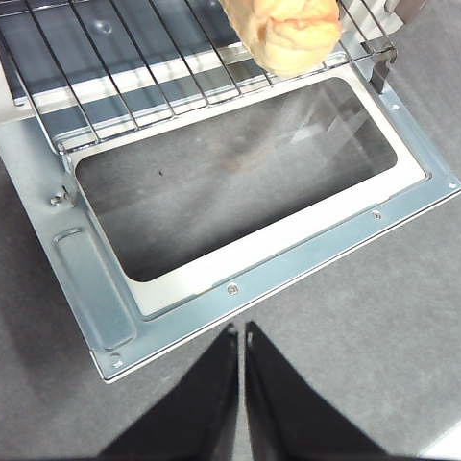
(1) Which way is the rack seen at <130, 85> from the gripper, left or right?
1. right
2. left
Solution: 2
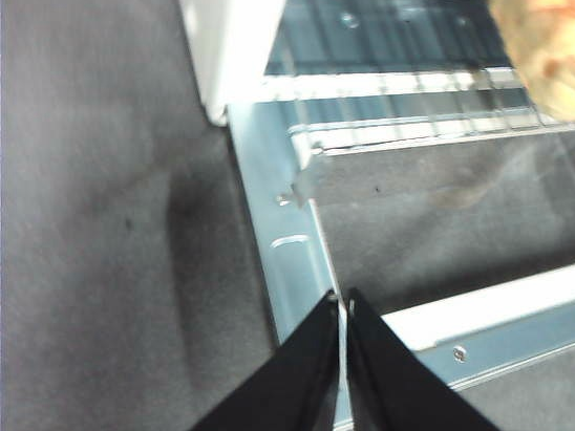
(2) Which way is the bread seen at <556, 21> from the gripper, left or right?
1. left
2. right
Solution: 2
